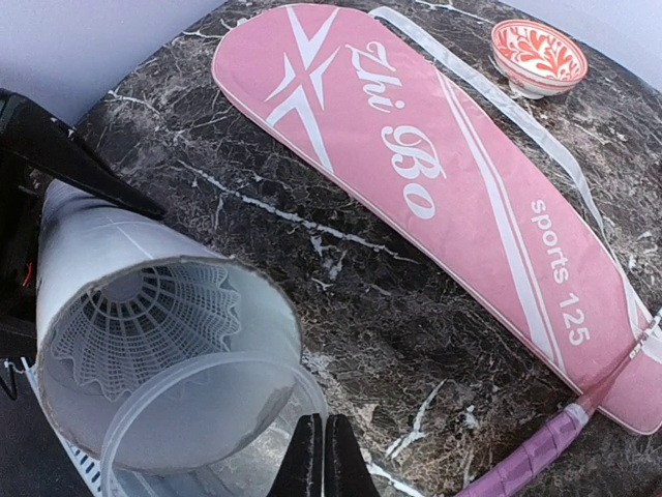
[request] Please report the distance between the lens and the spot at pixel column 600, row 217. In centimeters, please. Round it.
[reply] 25
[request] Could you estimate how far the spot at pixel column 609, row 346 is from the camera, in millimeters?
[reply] 218
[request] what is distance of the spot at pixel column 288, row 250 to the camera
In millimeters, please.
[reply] 306
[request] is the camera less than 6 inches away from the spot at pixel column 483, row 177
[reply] No.
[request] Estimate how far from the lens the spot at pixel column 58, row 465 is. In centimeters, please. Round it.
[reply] 25
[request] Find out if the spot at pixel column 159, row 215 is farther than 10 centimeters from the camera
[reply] Yes.
